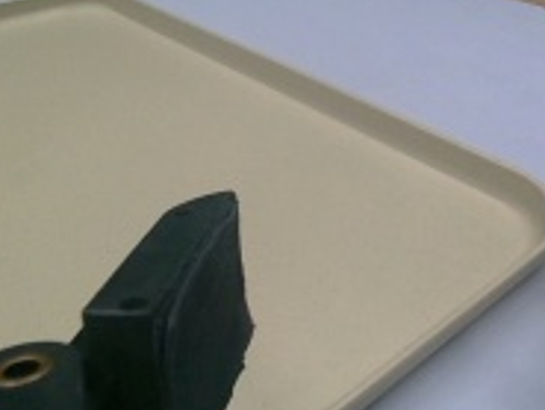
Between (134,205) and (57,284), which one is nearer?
(57,284)

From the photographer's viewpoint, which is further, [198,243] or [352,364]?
[352,364]

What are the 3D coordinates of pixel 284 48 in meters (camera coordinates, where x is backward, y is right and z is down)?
(-0.390, 0.008, -0.094)

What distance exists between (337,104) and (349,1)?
0.193m

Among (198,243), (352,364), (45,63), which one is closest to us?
(198,243)

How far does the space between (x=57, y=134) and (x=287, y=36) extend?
164 mm

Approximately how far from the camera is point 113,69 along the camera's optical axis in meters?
0.366

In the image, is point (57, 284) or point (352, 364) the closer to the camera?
point (352, 364)

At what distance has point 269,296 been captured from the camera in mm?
205

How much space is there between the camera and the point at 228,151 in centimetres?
28.3

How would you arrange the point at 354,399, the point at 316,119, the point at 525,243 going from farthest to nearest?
1. the point at 316,119
2. the point at 525,243
3. the point at 354,399

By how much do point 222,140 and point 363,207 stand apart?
0.272ft

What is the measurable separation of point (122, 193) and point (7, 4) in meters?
0.241

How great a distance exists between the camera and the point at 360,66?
14.25 inches

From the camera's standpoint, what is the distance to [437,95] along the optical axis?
32.6cm

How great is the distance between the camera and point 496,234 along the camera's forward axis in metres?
0.221

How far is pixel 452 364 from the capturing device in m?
0.183

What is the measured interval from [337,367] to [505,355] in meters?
0.051

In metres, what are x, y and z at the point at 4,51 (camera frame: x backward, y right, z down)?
(-0.397, -0.153, -0.089)

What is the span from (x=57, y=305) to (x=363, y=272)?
0.316ft

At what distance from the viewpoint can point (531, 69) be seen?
0.347m

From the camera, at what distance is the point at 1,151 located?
0.297 m

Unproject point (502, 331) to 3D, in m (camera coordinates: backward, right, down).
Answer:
(-0.190, 0.071, 0.039)
